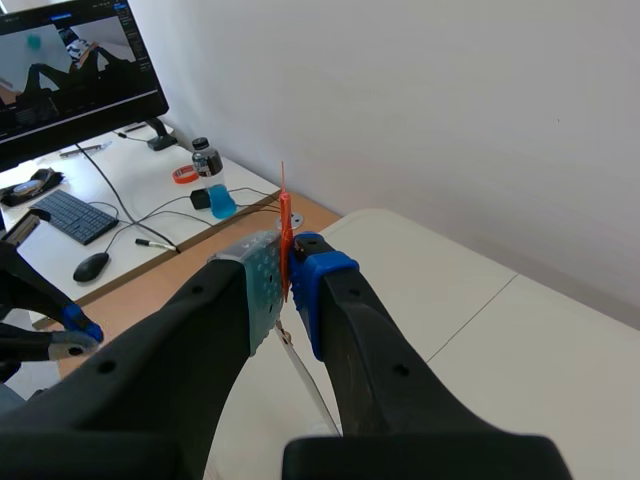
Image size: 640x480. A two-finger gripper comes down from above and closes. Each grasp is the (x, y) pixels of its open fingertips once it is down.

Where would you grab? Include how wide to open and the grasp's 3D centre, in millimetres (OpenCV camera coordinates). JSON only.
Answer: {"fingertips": [[304, 405], [330, 389]], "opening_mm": 31, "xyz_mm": [-9, 166, 405]}

